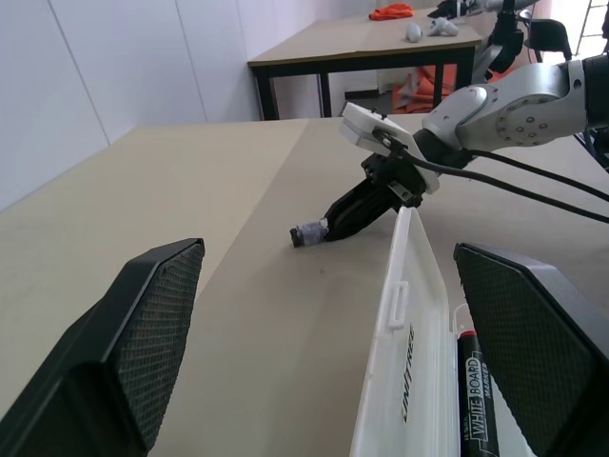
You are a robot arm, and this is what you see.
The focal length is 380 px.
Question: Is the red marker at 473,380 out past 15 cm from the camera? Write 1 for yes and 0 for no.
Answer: 1

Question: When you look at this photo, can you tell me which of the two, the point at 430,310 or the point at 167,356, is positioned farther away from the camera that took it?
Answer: point at 430,310

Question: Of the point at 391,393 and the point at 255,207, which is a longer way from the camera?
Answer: point at 255,207

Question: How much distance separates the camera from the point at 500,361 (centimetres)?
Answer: 8.1

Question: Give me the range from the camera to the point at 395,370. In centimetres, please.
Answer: 16.0

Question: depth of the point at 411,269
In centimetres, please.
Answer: 21.6

